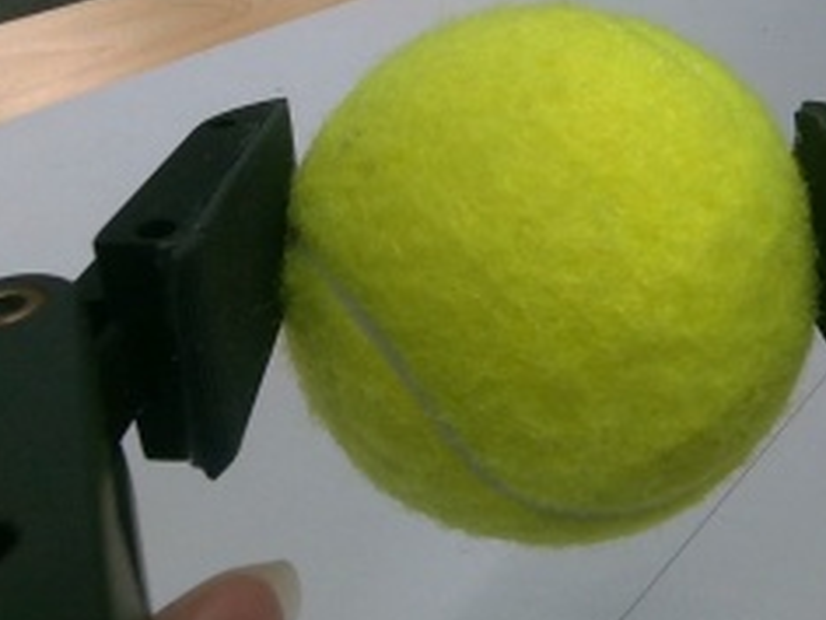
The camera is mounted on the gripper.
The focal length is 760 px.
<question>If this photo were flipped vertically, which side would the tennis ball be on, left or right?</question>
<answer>right</answer>
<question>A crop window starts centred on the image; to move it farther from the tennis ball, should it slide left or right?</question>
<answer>left</answer>
